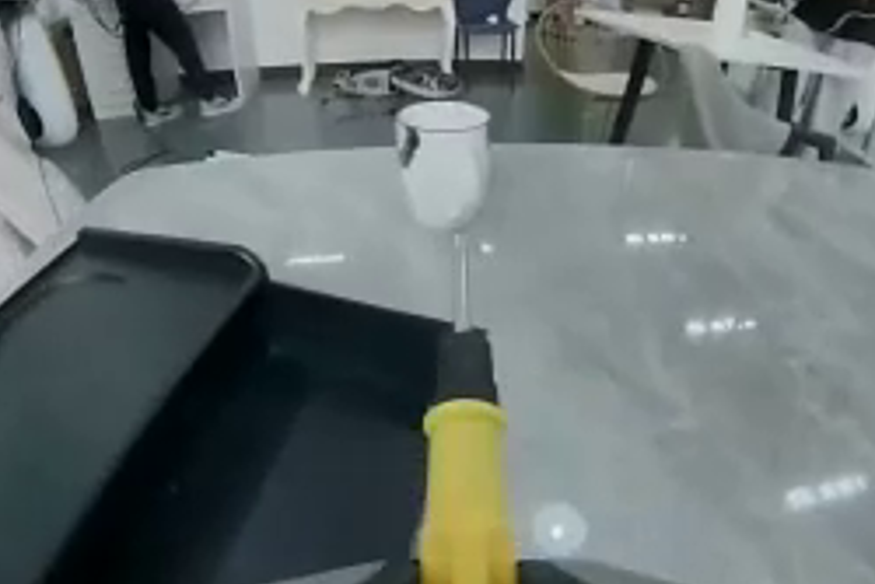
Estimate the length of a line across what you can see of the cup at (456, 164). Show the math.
True size ~ 7.0 cm
Endpoints: (405, 168), (492, 162)
Size in pixels = sqrt((492 - 405)**2 + (168 - 162)**2) = 87 px
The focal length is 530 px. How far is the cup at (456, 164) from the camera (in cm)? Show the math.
Depth = focal length * true size / size in pixels = 530 * 7.0 / 87 = 42.6 cm
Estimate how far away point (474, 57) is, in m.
3.57
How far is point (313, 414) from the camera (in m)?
0.29
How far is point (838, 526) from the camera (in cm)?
24.0
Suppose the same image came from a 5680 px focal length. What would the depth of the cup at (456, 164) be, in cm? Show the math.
Depth = focal length * true size / size in pixels = 5680 * 7.0 / 87 = 457.0 cm
